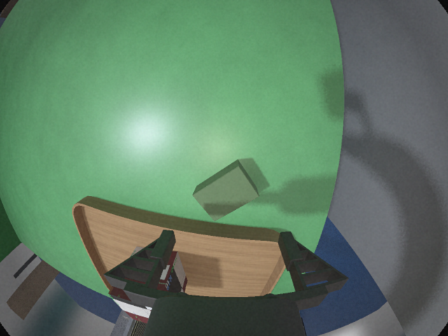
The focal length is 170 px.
**Question:** how far away is the tray @ [195, 253] from the camera in this shot
(in cm) Round it. Digits only.
**Answer:** 18

**Question:** Say the depth of the spot at pixel [327, 254]. (in cm) Round it. Digits only.
**Answer:** 117

**Question:** depth check: the block @ [225, 191] beyond the spot at pixel [373, 257]? (yes/no)
**Answer:** No

**Question:** what is distance of the spot at pixel [222, 197] to the camera
(in cm) Round it. Digits only.
**Answer:** 14

**Question:** In this image, which is closer: the spot at pixel [103, 202] or the spot at pixel [233, 199]?
**Answer:** spot at pixel [233, 199]

**Question:** Taking 30 centimeters as the threshold, is the spot at pixel [280, 107] beyond it from the camera? (yes/no)
**Answer:** No

**Question:** Between the tray @ [195, 253] and the spot at pixel [280, 107], what's the distance? (in cm) Round it. Digits only.
**Answer:** 18

**Question:** how far is it the spot at pixel [233, 199] to the block @ [225, 191]
(in cm) Round it. Digits only.
**Answer:** 1

